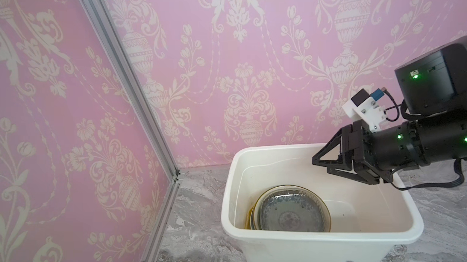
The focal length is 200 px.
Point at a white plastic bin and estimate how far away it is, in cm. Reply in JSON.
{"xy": [376, 218], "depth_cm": 43.4}
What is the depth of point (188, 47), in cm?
54.3
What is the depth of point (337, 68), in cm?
56.4
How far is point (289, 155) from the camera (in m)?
0.503
